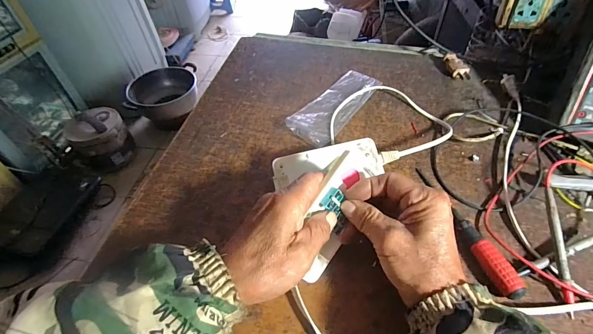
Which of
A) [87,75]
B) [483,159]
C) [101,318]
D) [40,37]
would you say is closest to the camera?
[101,318]

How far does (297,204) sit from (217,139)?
0.22 metres

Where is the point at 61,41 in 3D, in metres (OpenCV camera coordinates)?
(-0.943, -0.502, 1.366)

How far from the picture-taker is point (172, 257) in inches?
9.92

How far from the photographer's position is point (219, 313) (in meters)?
0.24

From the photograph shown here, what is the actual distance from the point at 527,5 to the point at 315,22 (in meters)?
1.74

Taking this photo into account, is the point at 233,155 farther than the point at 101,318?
Yes

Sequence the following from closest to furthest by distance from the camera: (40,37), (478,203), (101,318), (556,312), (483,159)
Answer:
(101,318)
(556,312)
(478,203)
(483,159)
(40,37)

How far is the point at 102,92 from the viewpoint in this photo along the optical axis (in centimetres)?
155.2

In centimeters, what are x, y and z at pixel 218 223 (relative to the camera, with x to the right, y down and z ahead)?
(-8.7, 6.3, 36.9)

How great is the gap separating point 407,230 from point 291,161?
0.17 metres

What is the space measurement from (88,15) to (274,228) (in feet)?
5.11

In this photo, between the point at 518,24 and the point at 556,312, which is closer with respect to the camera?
the point at 556,312

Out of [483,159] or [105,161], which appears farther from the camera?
[105,161]

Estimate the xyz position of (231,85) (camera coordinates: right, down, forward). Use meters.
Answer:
(-0.102, -0.129, 0.529)

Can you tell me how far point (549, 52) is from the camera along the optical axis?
0.48 m

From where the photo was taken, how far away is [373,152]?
392 mm

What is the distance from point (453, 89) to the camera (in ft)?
1.71

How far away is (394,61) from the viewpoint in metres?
0.58

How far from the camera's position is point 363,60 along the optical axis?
1.897ft

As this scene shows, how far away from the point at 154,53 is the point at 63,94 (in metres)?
0.52

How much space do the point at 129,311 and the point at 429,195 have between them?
234 mm

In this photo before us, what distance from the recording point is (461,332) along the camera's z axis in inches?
8.30
